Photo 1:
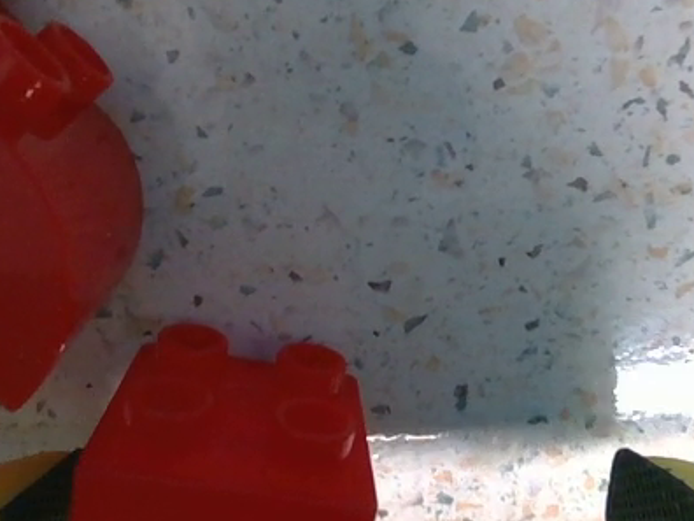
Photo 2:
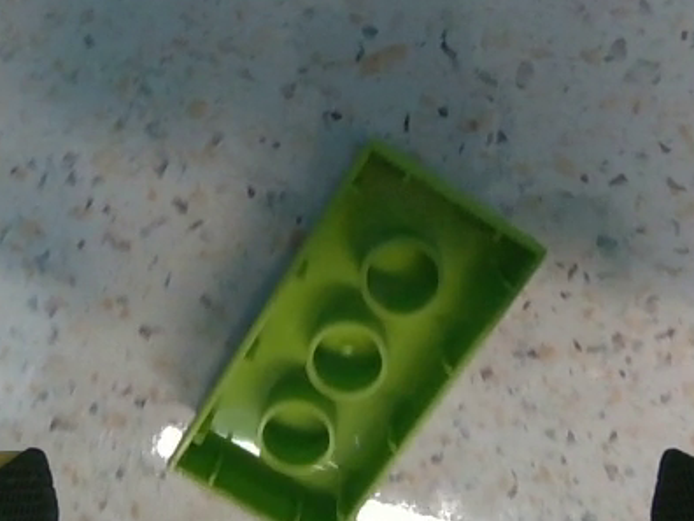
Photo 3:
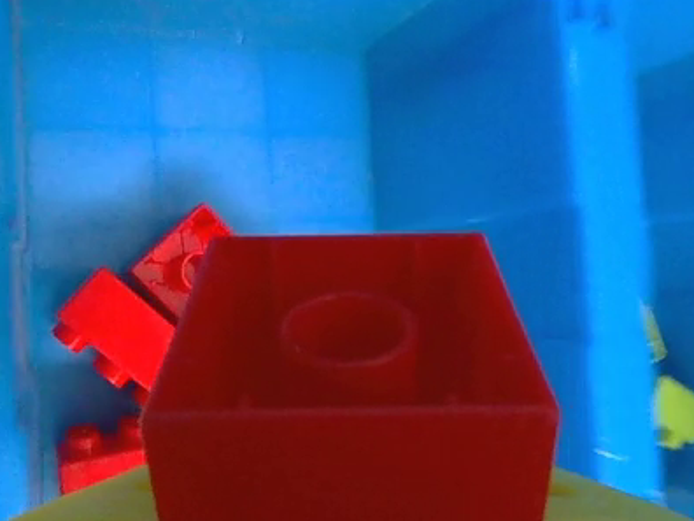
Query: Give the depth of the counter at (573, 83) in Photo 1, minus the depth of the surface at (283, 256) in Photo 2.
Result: -0.027 m
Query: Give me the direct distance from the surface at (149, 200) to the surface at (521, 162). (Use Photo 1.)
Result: 0.051 m
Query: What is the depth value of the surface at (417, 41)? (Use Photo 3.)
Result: 0.234 m
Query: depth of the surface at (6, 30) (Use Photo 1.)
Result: 0.063 m
